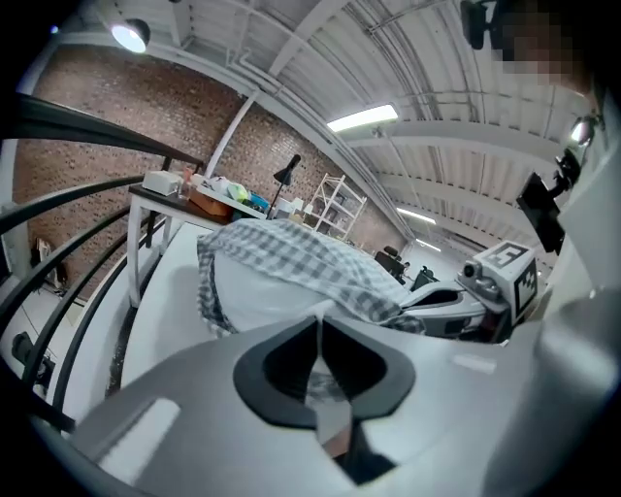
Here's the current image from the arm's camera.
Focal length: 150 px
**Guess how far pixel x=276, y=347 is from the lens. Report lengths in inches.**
2.5 inches.

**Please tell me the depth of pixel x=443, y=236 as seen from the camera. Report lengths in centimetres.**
414.3 centimetres.

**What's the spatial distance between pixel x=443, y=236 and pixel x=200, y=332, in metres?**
6.138 metres.

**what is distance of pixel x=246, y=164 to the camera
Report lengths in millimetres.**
2383 millimetres.

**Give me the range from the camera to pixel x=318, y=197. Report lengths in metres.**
3.390 metres.

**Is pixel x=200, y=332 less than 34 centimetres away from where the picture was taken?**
Yes.

